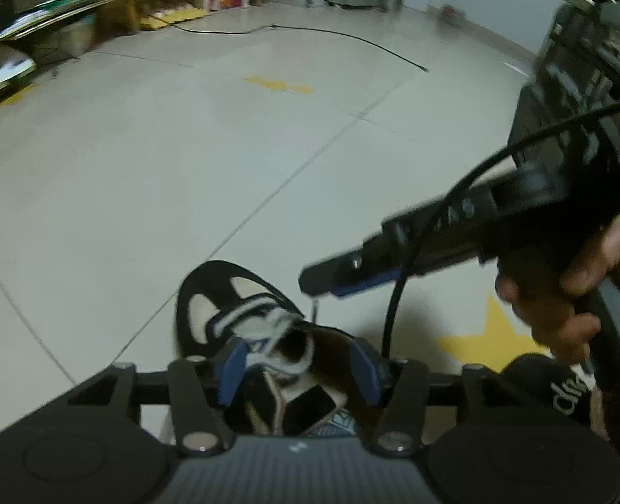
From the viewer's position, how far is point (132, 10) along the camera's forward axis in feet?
2.69

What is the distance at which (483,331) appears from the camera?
0.32 m

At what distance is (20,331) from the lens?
0.766ft

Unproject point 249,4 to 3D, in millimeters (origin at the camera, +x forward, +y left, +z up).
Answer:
(1349, 296, 1286)

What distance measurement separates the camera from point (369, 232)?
390mm

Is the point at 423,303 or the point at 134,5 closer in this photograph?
the point at 423,303

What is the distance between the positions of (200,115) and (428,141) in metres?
0.42

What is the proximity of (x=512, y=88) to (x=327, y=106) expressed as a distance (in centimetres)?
112.9

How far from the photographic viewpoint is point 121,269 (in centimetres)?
30.4

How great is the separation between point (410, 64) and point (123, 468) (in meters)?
1.17

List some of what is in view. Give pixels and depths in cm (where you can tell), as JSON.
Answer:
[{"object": "black shoe", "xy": [211, 294], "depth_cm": 25.0}, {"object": "thin black cable", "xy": [299, 28]}, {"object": "yellow star sticker", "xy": [497, 334], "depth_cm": 32.2}]

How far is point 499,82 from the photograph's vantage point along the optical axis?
1133 millimetres

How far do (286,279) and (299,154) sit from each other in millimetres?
222

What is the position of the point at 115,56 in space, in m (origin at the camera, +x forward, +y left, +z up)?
(0.735, 0.565, 0.586)

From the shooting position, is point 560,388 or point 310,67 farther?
point 310,67

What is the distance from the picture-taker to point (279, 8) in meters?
1.36

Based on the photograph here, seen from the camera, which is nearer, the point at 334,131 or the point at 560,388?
the point at 560,388

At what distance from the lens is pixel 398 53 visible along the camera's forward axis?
101.3 centimetres
